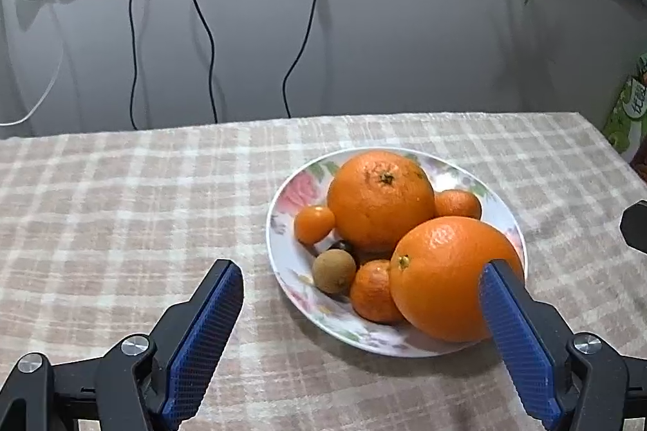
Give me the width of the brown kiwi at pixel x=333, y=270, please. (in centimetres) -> Close to 2.5 cm.
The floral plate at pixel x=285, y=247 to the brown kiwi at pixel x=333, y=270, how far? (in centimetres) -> Best guess: 3.8 cm.
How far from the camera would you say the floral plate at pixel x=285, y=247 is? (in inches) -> Estimated at 9.5 in.
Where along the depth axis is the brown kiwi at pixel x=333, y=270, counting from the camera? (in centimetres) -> Approximately 22.1 cm.
